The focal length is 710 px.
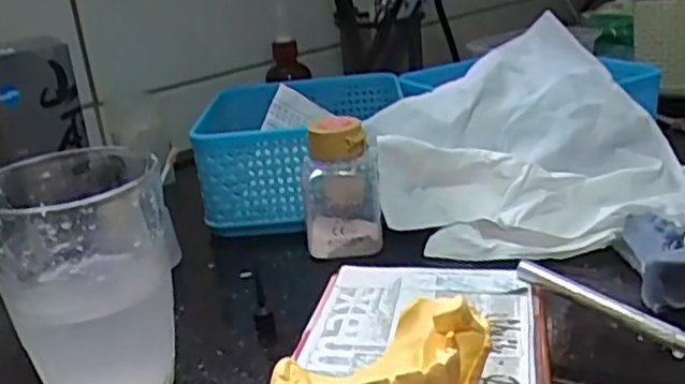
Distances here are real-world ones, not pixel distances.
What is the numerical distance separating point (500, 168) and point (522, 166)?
1.3 cm

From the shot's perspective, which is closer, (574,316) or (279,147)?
(574,316)

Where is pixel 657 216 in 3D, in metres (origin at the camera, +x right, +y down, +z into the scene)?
(0.154, 0.012, 0.348)

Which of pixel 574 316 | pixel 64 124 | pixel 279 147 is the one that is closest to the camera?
pixel 574 316

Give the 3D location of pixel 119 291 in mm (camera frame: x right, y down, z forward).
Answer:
(-79, 35, 252)

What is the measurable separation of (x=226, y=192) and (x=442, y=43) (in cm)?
64.0

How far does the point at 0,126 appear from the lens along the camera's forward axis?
18.35 inches

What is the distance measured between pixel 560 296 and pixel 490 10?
0.720m

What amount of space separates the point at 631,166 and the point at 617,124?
0.028 m

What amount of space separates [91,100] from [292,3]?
260mm

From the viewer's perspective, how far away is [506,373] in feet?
0.797

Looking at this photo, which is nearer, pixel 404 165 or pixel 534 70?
pixel 404 165

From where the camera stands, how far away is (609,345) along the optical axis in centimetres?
29.2

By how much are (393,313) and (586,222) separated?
0.443ft

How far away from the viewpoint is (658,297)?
1.012 feet

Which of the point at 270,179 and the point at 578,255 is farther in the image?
the point at 270,179

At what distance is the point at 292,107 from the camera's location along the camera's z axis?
1.575ft

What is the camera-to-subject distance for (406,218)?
1.276ft

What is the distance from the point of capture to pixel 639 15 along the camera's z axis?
1.832 feet

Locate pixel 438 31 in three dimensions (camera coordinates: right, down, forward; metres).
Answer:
(0.131, -0.219, 0.970)

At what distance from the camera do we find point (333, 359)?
26.2cm

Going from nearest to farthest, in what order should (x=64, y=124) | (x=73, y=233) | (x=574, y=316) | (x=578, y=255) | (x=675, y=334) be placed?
(x=73, y=233)
(x=675, y=334)
(x=574, y=316)
(x=578, y=255)
(x=64, y=124)

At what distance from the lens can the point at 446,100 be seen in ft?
1.342
